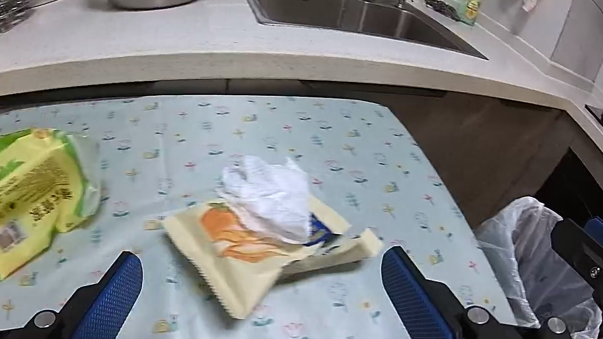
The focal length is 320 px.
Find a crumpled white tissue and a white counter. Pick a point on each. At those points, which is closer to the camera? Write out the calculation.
Crumpled white tissue: at (266, 200), depth ≈ 25.1 cm
White counter: at (181, 53), depth ≈ 38.6 cm
Depths: 25.1 < 38.6
Closer to the camera: crumpled white tissue
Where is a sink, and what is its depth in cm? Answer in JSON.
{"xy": [356, 7], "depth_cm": 83.5}
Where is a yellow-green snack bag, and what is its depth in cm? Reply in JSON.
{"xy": [21, 200], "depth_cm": 21.8}
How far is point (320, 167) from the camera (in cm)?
35.2
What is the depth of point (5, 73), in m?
0.335
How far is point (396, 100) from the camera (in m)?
0.511
